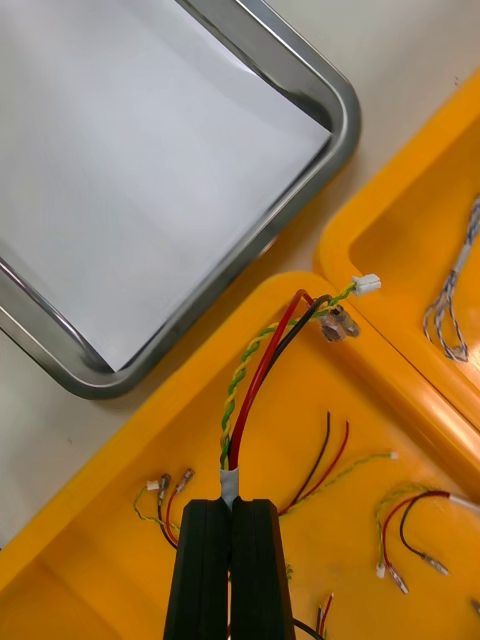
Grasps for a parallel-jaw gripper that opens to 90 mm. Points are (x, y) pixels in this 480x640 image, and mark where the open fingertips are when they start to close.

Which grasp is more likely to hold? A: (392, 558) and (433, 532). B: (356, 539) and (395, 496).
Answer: A

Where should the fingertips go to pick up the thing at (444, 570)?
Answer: [[386, 549], [430, 533]]

